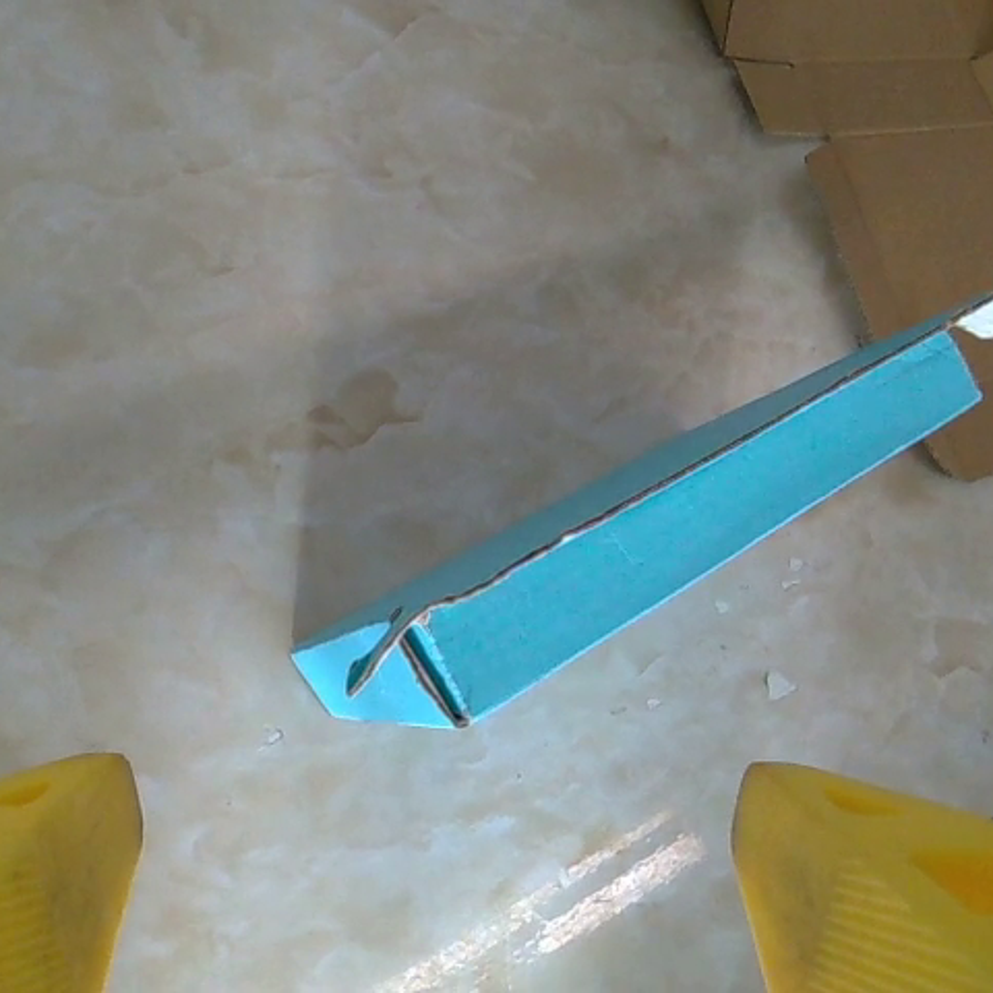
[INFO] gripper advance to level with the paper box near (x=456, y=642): 71 mm
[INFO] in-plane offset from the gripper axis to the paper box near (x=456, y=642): 4 mm to the right, 29 mm down
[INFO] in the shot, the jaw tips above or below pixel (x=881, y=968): above
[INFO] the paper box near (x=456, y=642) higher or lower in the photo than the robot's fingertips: higher
